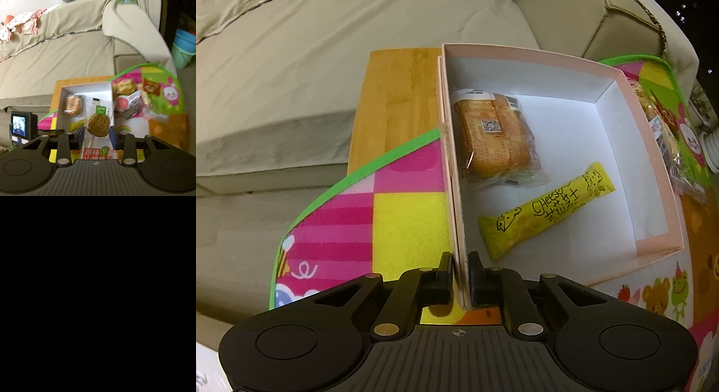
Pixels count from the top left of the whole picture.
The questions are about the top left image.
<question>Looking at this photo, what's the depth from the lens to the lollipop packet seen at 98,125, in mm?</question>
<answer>Approx. 131 mm.</answer>
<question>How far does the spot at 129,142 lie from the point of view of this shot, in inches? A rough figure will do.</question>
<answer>Approx. 3 in.</answer>
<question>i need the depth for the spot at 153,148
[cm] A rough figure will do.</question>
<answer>Approx. 6 cm.</answer>
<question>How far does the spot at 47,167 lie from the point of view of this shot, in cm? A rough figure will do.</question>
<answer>Approx. 5 cm.</answer>
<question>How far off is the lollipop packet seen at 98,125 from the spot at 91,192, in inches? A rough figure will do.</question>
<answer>Approx. 4 in.</answer>
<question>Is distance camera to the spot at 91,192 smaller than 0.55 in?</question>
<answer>Nope.</answer>
